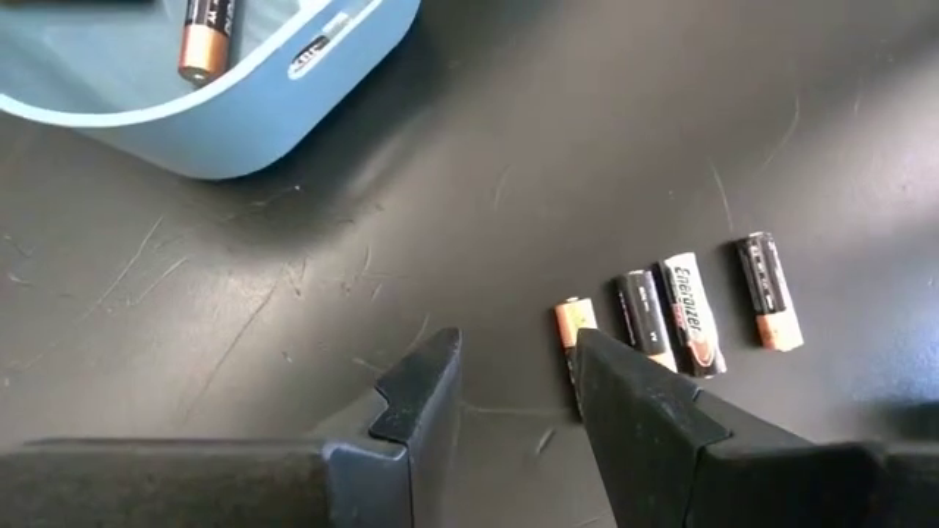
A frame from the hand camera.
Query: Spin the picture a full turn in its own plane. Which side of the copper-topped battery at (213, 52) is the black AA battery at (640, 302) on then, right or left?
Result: right
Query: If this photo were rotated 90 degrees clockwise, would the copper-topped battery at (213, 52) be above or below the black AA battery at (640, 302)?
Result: above
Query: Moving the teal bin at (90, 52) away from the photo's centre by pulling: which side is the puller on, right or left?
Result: left
